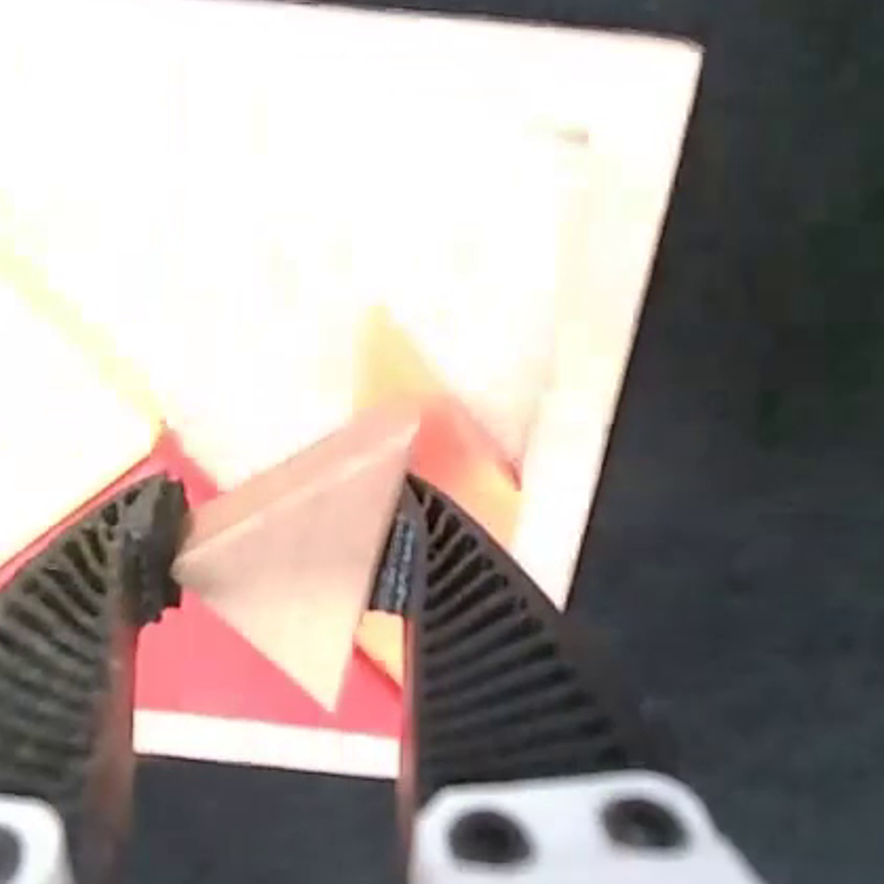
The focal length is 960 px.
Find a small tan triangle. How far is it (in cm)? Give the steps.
Location: (283, 553)
Opposite edges: (201, 506), (379, 560)
Span in pixels = √((379 - 201)² + (560 - 506)²) = 186 px
Real span ≈ 2.4 cm
Distance = focal length · real span / span in pixels = 960 · 2.4 / 186 = 12.4 cm
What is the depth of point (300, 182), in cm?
12.7
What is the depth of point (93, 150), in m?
0.127
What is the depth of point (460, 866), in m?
0.073
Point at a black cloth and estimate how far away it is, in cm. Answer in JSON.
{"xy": [790, 570], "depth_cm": 14.9}
